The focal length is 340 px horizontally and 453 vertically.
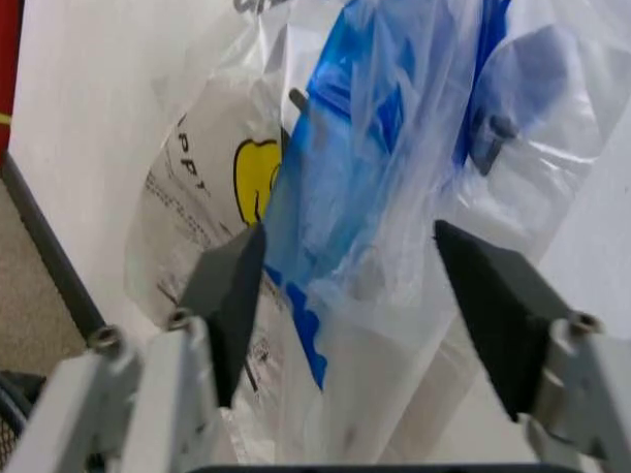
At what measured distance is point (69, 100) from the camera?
0.557 m

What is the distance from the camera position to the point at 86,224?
0.522m

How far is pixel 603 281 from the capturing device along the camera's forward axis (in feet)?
0.637

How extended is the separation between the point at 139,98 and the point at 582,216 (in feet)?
1.577

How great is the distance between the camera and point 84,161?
52.8cm

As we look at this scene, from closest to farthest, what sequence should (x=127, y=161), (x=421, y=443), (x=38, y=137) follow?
(x=421, y=443) → (x=127, y=161) → (x=38, y=137)

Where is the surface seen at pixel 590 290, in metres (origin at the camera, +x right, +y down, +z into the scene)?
(0.164, 0.024, 0.197)

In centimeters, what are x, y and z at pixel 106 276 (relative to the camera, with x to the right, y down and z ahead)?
(-30.5, 4.4, 48.6)

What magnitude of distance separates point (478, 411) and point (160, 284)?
10.44 inches

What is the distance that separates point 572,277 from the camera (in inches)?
7.95

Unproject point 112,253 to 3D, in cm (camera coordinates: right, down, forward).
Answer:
(-29.2, 1.8, 47.9)

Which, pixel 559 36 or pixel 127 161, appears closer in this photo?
pixel 559 36

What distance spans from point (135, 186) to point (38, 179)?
0.336 meters

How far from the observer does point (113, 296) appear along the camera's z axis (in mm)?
477

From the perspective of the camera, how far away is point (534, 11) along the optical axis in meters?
0.212

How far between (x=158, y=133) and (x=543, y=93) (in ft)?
1.322

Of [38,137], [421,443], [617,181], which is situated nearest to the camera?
[617,181]

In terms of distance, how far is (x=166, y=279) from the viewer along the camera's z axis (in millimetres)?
291

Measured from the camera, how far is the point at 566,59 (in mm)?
204

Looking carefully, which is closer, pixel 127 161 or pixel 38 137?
pixel 127 161

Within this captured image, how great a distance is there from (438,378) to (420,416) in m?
0.027

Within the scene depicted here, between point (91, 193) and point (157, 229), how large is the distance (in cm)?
32.0

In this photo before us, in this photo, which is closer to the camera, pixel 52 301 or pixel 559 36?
pixel 559 36
